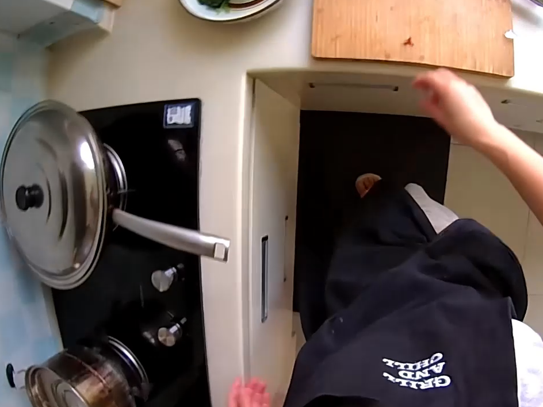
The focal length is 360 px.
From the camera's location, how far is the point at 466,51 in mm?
471

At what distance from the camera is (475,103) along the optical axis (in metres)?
0.368

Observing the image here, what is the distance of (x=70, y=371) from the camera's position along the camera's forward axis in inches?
22.08

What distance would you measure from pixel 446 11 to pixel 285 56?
0.285 m

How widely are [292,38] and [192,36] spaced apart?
0.629 feet

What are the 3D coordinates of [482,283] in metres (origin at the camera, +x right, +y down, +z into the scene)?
(0.261, 0.098, 0.378)

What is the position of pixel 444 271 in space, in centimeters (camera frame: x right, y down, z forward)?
(21.3, 8.4, 39.6)

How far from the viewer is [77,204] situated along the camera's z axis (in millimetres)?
523

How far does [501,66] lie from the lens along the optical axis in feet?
1.503

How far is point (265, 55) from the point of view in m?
0.567

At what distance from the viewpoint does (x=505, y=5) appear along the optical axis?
0.436 metres

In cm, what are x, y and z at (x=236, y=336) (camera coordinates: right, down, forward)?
(-6.9, 25.2, 64.1)

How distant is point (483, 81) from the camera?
491 mm

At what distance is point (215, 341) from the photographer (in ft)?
2.152
